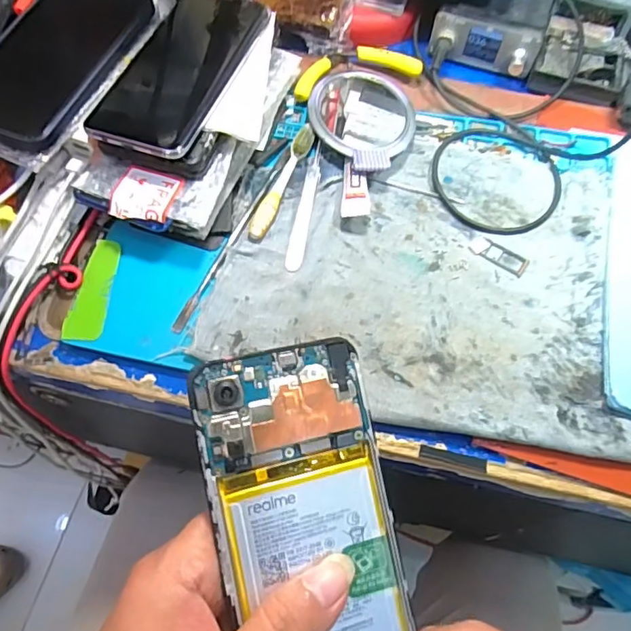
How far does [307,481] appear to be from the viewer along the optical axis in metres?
0.213

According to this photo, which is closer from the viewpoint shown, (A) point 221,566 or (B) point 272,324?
(A) point 221,566

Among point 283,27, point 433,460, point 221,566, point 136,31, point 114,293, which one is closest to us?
point 221,566

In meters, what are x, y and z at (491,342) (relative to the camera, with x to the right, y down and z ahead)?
(0.113, 0.017, 0.346)

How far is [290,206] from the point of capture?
39.1 cm

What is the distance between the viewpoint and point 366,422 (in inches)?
8.80

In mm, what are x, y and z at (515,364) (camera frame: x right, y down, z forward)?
(126, 31, 338)

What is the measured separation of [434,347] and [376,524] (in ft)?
0.492

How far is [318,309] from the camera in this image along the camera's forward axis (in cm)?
35.4

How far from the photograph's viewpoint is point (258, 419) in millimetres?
212

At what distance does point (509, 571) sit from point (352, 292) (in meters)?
0.341

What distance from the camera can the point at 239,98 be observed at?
0.373m

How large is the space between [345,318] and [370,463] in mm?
143

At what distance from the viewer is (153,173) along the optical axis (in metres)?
0.355

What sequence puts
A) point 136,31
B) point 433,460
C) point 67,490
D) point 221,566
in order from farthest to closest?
point 67,490 → point 136,31 → point 433,460 → point 221,566

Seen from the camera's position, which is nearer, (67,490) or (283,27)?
(283,27)

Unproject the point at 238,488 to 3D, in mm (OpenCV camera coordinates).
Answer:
(-30, 67, 208)

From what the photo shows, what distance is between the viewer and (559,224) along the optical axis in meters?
0.388

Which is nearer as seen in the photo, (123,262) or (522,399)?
(522,399)

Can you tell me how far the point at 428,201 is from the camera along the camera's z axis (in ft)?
1.295

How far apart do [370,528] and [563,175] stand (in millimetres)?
311

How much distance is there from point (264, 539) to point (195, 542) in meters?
0.026

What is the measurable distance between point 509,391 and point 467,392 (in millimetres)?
26
